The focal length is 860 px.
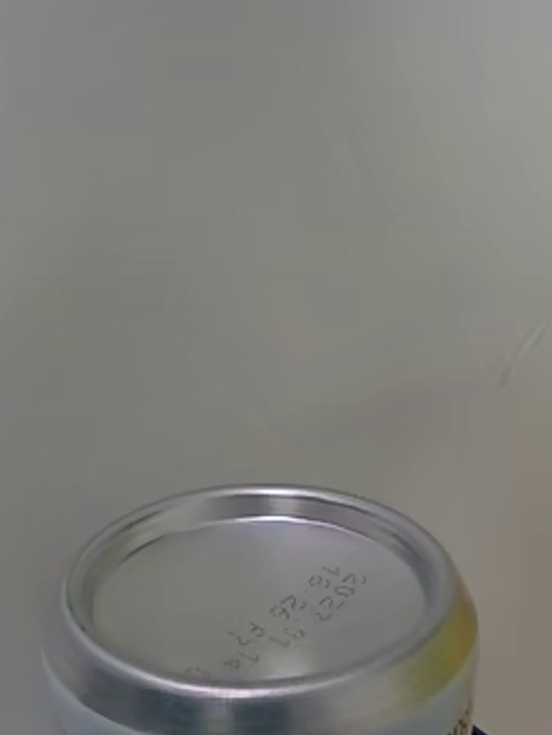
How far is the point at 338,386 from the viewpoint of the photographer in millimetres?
139

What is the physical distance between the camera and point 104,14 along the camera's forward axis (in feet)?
0.38

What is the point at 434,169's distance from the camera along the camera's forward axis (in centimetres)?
13.5

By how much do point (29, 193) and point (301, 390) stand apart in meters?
0.05

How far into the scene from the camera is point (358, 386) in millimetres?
140

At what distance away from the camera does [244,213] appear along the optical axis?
0.13m

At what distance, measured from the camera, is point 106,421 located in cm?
12.9

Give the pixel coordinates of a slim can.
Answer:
(261, 637)

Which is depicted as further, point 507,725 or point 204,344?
point 507,725

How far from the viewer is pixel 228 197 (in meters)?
0.13

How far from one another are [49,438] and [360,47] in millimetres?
72

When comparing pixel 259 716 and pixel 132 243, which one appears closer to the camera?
pixel 259 716

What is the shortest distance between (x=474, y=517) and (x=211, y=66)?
87mm

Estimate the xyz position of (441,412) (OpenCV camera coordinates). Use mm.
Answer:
(28, 8, 146)

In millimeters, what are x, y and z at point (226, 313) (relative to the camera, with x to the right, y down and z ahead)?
(-7, -8, 131)

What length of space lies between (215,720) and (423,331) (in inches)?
3.01

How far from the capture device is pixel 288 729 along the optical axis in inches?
3.33

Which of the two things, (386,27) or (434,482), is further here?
(434,482)
